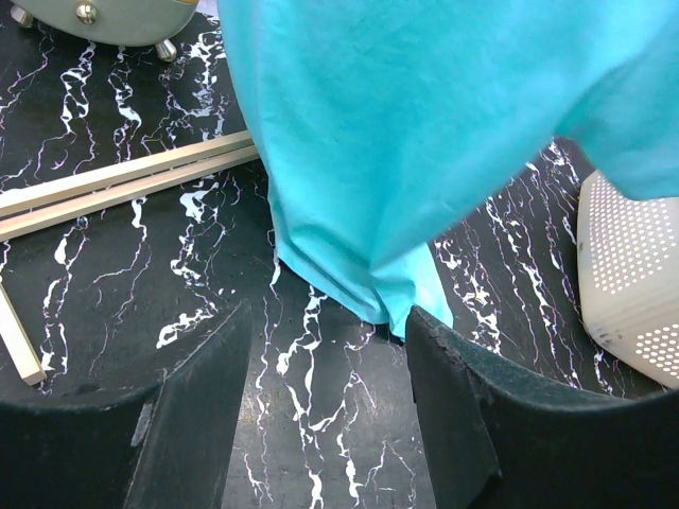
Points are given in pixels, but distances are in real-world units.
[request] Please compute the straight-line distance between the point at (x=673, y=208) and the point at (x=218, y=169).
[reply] about 0.520 m
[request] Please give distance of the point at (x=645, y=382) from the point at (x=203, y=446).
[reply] about 0.631 m
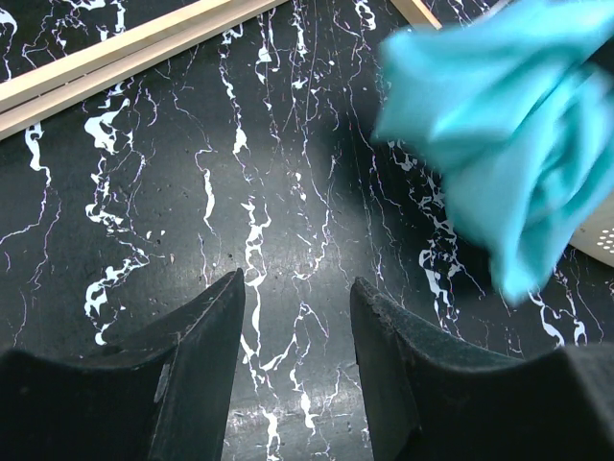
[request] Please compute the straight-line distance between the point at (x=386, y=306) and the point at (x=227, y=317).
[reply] about 0.048 m
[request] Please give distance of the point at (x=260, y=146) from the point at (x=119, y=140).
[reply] about 0.131 m
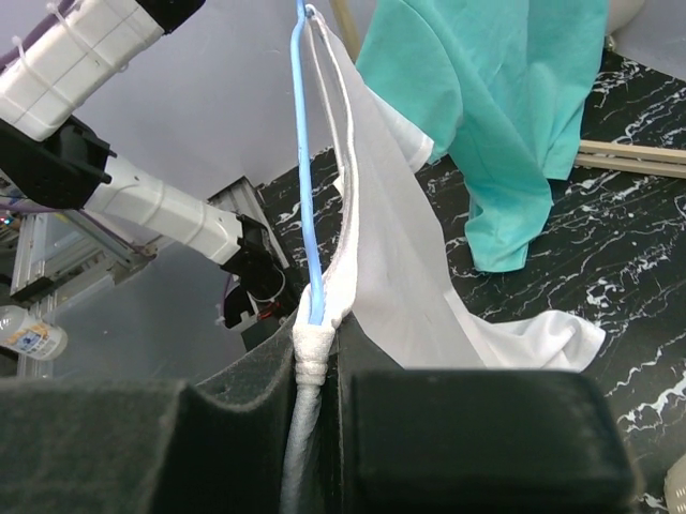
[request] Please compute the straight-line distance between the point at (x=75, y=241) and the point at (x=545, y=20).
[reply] about 1.017 m
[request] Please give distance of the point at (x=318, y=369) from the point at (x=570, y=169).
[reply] about 0.657 m
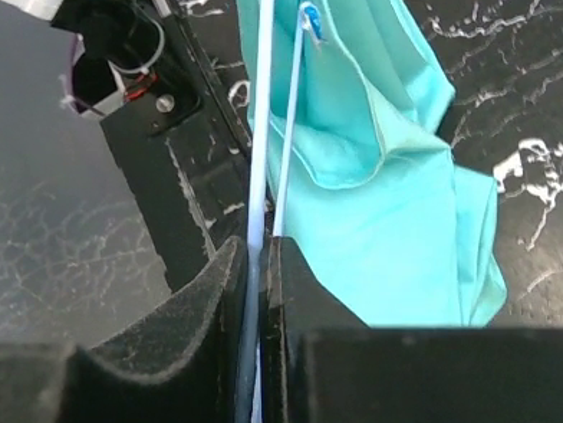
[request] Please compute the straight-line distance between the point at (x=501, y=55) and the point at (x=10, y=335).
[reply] about 0.542 m
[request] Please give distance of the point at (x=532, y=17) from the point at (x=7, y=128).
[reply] about 0.564 m
